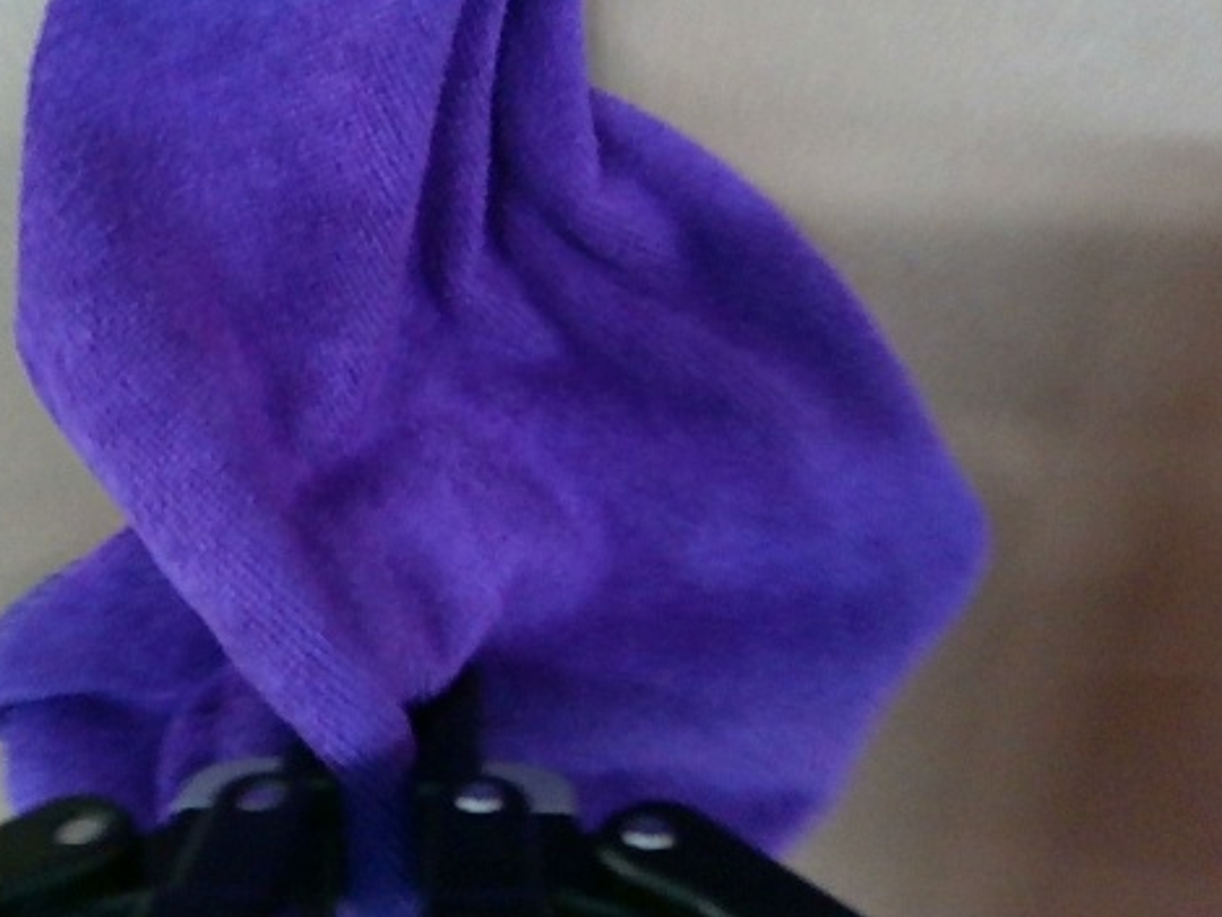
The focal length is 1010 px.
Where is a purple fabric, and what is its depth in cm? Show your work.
Location: (488, 459)
Edge pixels: (18, 260), (854, 299)
Size in the image = sqrt((854 - 18)^2 + (299 - 260)^2) = 837 px
True size: about 10.9 cm
Depth = focal length * true size / size in the image = 1010 * 10.9 / 837 = 13.2 cm
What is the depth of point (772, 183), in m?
0.153
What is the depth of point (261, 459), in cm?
12.5
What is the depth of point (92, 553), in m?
0.162
